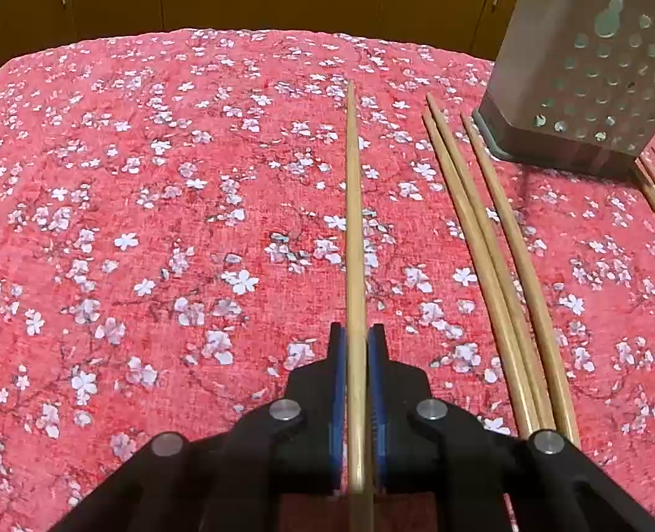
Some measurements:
Depth comparison of the spot at pixel 223,298 and the long bamboo chopstick at 353,212: the farther is the long bamboo chopstick at 353,212.
Depth comparison of the beige perforated utensil holder at 599,70 and the spot at pixel 612,112: the farther is the spot at pixel 612,112.
For the spot at pixel 471,325 versus the spot at pixel 528,162, closer to the camera is the spot at pixel 471,325.
In camera coordinates, the spot at pixel 550,282 has a depth of 15 centimetres.
